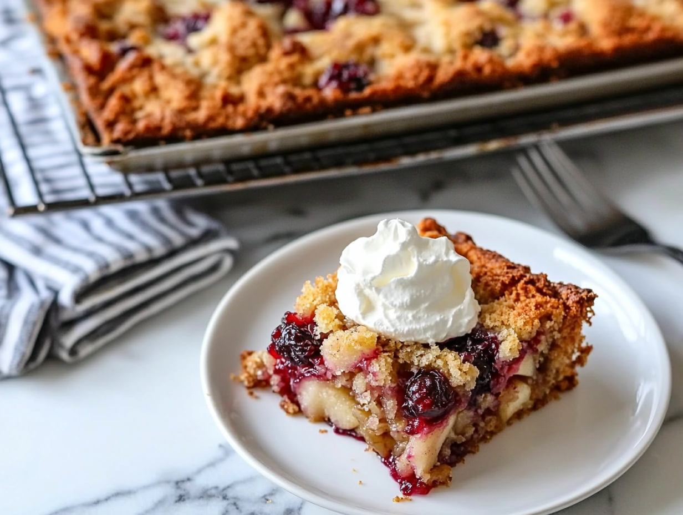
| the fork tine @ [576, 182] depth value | 45.1 cm. |
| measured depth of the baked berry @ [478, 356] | 34.0 cm. |
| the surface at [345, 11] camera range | 49.6 cm. |
